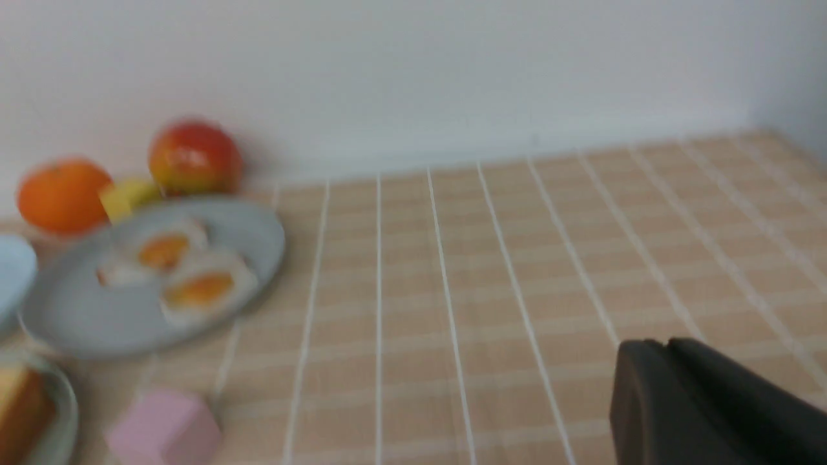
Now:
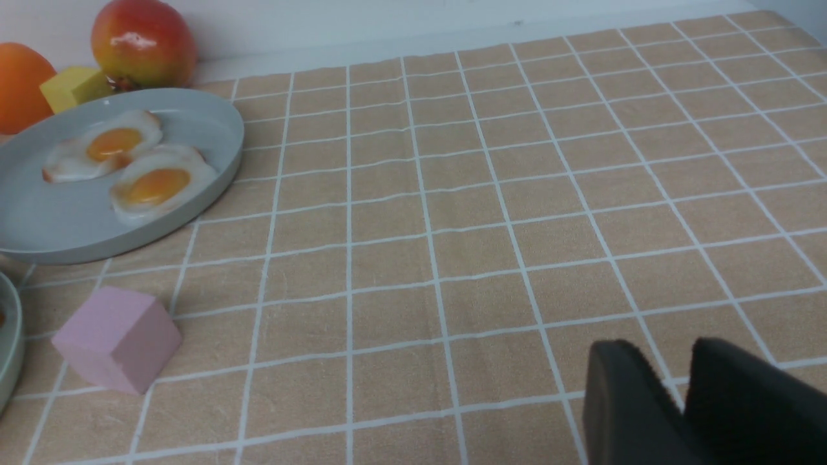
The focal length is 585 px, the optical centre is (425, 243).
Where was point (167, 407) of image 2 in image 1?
out of view
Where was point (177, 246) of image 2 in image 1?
[219, 344]
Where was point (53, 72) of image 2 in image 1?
[113, 182]
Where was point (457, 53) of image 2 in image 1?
[479, 165]
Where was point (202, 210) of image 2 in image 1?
[243, 310]
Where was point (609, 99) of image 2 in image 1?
[622, 209]
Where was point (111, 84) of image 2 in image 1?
[163, 193]
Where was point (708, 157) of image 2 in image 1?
[715, 266]
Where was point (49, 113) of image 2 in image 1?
[105, 220]
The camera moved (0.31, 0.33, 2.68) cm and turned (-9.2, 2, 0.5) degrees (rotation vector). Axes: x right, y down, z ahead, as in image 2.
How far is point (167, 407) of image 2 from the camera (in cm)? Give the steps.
Match in image 1: out of view, so can't triangulate
Depth by eye ≈ 26.8 cm
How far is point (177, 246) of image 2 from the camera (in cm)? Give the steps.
Match in image 1: (219, 344)
Lens distortion: small
Without the rotation = (219, 344) rotated by (9.2, -2, -0.5) degrees = (199, 252)
Parallax in x = 199 − 177 = 22 px
Pixels from centre = 199 − 425 = -226 px
Depth = (focal length × move right − pixels from centre × move ahead) ÷ parallax = (585 × 0.31 − (-226) × 2.68) ÷ 22 = (181.35 − (-605.68)) ÷ 22 = 787.03 ÷ 22 = 35.8 cm
